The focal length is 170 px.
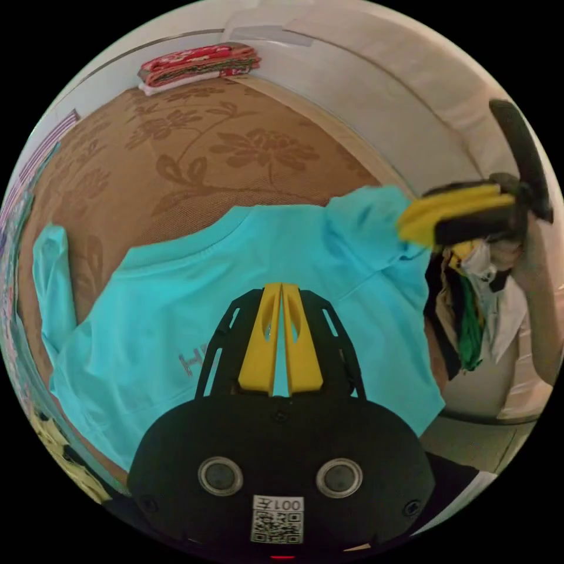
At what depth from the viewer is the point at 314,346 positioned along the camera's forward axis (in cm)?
7.7

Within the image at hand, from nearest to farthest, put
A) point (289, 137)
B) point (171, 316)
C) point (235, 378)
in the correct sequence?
point (235, 378), point (171, 316), point (289, 137)

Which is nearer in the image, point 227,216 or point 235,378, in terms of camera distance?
point 235,378

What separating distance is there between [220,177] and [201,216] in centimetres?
8.7

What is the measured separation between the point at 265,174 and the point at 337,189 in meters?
0.15

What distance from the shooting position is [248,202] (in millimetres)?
247

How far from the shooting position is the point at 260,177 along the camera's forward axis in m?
0.26

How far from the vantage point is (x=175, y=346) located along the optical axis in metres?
0.18

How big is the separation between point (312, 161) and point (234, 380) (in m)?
0.41

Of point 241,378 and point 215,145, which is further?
point 215,145

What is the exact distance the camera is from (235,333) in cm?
8.1

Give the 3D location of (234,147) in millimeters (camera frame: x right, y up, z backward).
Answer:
(-108, 285, -260)

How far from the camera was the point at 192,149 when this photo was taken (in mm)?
236

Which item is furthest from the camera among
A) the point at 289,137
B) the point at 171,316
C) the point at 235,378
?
the point at 289,137

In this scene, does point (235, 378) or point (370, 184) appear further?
point (370, 184)

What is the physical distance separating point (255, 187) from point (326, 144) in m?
0.28

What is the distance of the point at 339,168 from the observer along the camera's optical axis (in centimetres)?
32.6

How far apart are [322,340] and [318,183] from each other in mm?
324

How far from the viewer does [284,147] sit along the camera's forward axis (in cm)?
29.4

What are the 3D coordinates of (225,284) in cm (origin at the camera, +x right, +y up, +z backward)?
(-8.1, 0.2, -21.2)

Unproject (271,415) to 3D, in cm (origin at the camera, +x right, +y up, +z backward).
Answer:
(-0.5, -4.3, -4.6)

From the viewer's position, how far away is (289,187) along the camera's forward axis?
27.5 centimetres

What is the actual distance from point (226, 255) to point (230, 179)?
0.483ft
